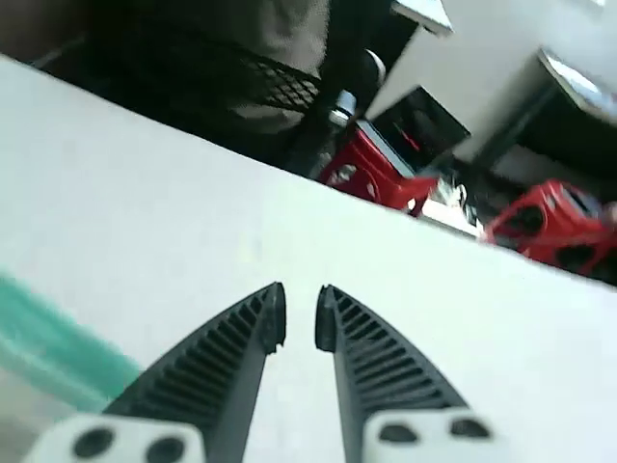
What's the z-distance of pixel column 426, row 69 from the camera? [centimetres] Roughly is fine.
205 centimeters, roughly.
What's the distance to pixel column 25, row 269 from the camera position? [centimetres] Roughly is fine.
Depth: 26 centimeters.
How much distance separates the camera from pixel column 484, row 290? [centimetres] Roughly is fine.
About 43 centimeters.
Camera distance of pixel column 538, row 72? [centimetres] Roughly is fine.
Estimated at 201 centimeters.
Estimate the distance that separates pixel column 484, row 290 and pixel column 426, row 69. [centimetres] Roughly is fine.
Somewhere around 185 centimeters.
